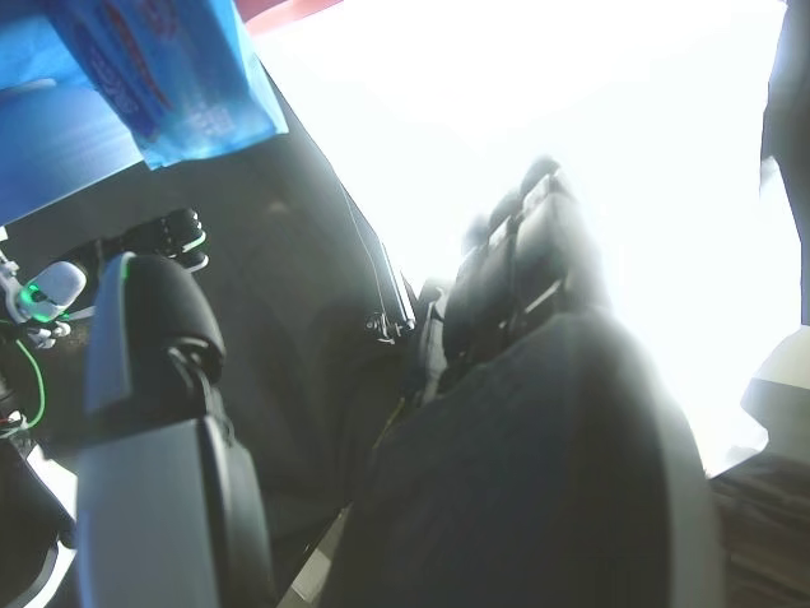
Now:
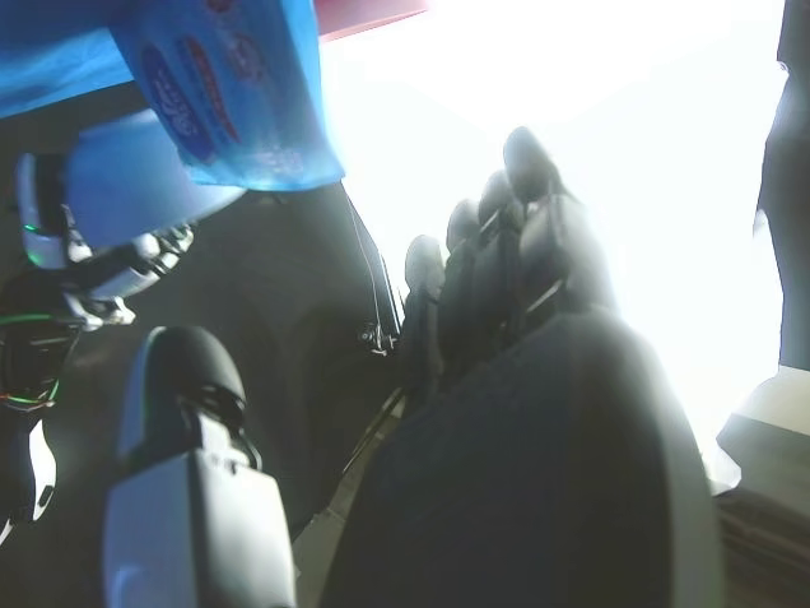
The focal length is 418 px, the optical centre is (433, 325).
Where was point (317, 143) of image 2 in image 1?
[243, 95]
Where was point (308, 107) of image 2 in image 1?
[227, 56]
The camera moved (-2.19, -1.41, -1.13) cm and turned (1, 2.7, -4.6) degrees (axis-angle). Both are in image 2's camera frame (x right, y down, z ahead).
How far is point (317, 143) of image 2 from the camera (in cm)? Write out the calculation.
Match in image 1: (243, 95)
Lens distortion: small
Corrected for the turn = (243, 95) rotated by (-1, -2.7, 4.6) degrees = (240, 84)
Disparity in x = 240 - 317 = -77 px
Pixels from centre = 240 - 433 = -193 px
Depth = (focal length * move right - pixels from centre * move ahead) / disparity = (418 * (-2.19) - (-193) * (-1.13)) / (-77) = (-915.42 - 218.09) / (-77) = -1133.51 / (-77) = 14.7 cm
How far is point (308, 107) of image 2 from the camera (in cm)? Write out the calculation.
Match in image 1: (227, 56)
Lens distortion: small
Corrected for the turn = (227, 56) rotated by (-1, -2.7, 4.6) degrees = (227, 44)
Disparity in x = 227 - 308 = -81 px
Pixels from centre = 227 - 433 = -206 px
Depth = (focal length * move right - pixels from centre * move ahead) / disparity = (418 * (-2.19) - (-206) * (-1.13)) / (-81) = (-915.42 - 232.78) / (-81) = -1148.2 / (-81) = 14.2 cm
